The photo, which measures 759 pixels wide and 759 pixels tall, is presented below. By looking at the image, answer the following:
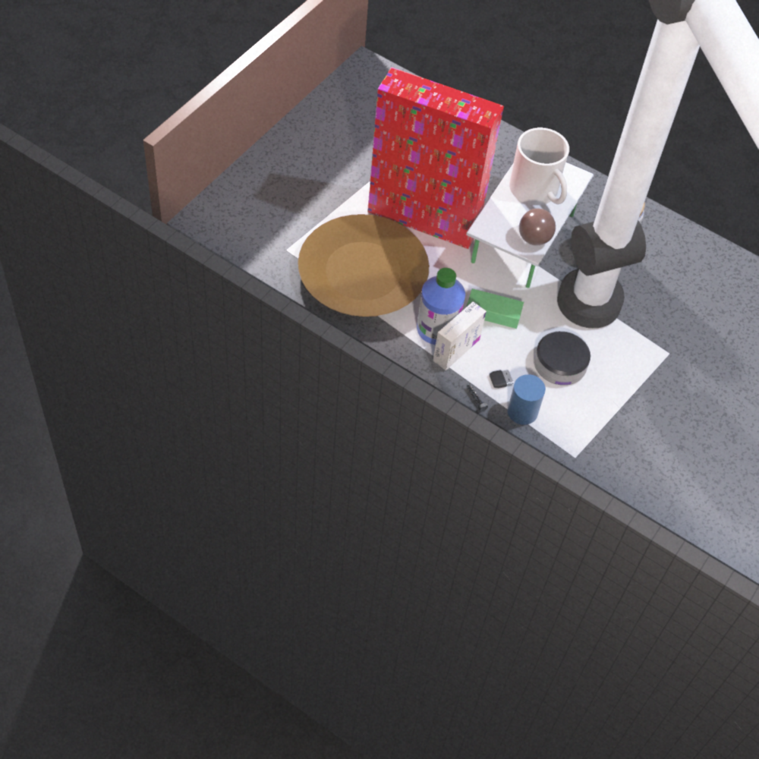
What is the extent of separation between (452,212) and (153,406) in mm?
592

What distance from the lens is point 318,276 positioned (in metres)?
2.071

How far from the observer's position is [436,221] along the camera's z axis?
2.114m

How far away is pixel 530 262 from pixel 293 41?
1.862 feet

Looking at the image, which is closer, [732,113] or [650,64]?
[650,64]

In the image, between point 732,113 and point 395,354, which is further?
point 732,113

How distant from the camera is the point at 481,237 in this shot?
2035mm

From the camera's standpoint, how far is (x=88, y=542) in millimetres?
2509

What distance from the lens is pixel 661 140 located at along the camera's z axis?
1742mm

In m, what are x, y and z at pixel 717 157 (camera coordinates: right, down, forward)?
(0.885, -0.581, 3.338)

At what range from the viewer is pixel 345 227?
2128 millimetres

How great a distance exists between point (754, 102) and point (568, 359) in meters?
0.601

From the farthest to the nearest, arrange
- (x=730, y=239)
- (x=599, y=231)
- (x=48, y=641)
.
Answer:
(x=730, y=239) → (x=48, y=641) → (x=599, y=231)

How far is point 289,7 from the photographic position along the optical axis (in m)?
3.557

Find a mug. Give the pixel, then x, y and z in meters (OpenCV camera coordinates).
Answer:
[537, 176], at (0.251, -0.323, 2.027)

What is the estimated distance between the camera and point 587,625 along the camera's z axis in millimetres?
1518

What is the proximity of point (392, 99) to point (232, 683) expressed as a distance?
1.173 metres

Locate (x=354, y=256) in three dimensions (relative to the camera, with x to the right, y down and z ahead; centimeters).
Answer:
(-4.2, -20.4, 210.8)

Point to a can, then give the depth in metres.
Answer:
[562, 357], 1.980 metres
